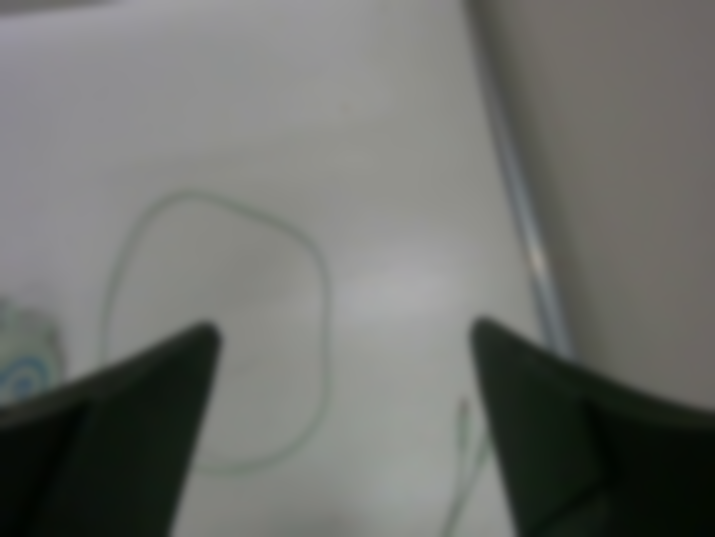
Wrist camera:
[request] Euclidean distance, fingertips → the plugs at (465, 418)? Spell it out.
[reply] Twelve inches
